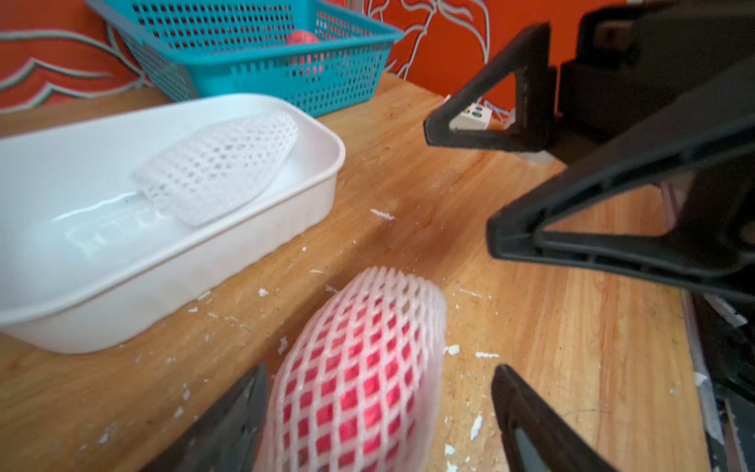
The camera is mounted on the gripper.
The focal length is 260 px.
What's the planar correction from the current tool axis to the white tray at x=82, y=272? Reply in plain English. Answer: To line the gripper up with the white tray at x=82, y=272 in its own frame, it should move 21.4 centimeters to the left and 2.4 centimeters down.
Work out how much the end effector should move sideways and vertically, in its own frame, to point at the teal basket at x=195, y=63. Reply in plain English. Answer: Go 16.5 centimeters to the left and 10.5 centimeters up.
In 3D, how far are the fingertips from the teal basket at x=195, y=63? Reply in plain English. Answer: My estimate: 28.5 centimeters.
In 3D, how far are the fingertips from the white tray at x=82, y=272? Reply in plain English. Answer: My estimate: 23.4 centimeters.
